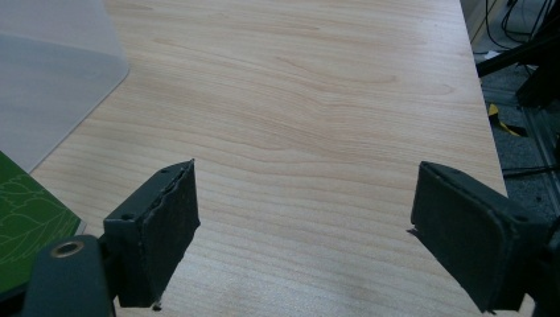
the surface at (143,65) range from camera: 0.237 m
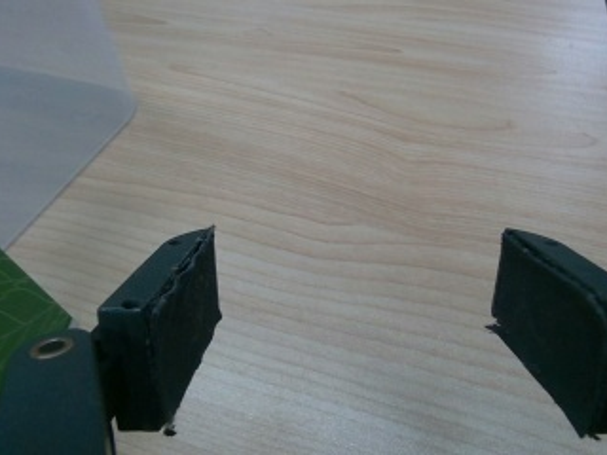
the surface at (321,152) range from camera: 0.214 m
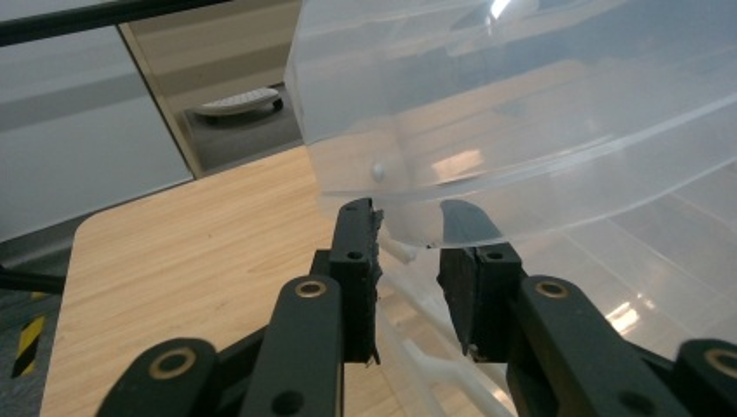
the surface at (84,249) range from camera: 0.388 m
